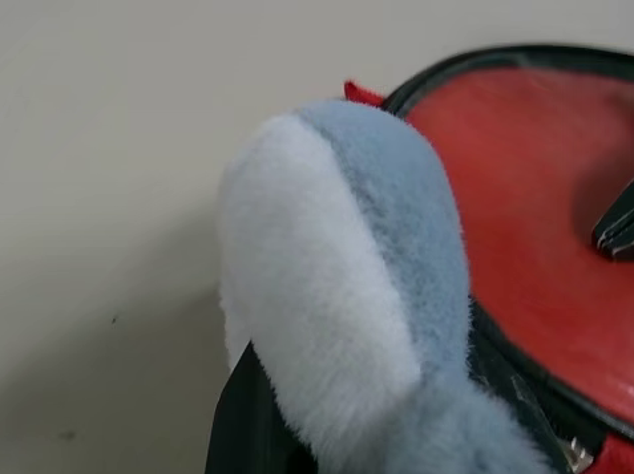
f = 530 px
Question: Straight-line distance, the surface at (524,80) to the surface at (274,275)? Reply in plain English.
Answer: The estimated distance from the surface at (274,275) to the surface at (524,80) is 16.9 cm.

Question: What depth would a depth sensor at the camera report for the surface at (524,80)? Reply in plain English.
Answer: The distance between the camera and the surface at (524,80) comes out to 19.9 cm.

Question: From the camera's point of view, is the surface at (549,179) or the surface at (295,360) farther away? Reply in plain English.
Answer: From the camera's viewpoint, the farther of the surface at (295,360) and the surface at (549,179) is the surface at (549,179).

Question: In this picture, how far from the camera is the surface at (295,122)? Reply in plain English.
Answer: The depth at the surface at (295,122) is 7.4 cm.

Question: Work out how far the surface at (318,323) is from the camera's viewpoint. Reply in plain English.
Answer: In this image, the depth of the surface at (318,323) is roughly 6.1 cm.

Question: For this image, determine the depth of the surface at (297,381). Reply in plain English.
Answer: The surface at (297,381) sits 6.2 cm from the camera.

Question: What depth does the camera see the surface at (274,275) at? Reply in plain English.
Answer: The range from the camera to the surface at (274,275) is 6.7 cm.

